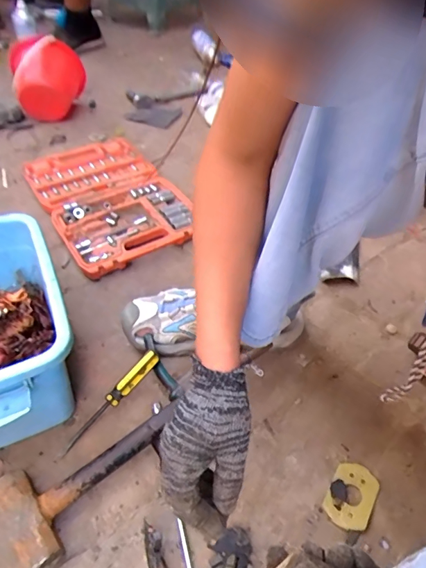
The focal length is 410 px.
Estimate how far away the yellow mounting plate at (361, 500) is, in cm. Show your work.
Edges: (365, 466), (339, 527)
True size across the line of sight ≈ 7.6 cm
Size in the image = sqrt((365 - 339)^2 + (527 - 466)^2) = 66 px
Depth = focal length * true size / size in the image = 410 * 7.6 / 66 = 47.2 cm
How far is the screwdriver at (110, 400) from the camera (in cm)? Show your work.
Edges: (156, 355), (60, 458)
True size across the line of sight ≈ 17.9 cm
Size in the image = sqrt((156 - 60)^2 + (458 - 355)^2) = 141 px
Depth = focal length * true size / size in the image = 410 * 17.9 / 141 = 52.0 cm
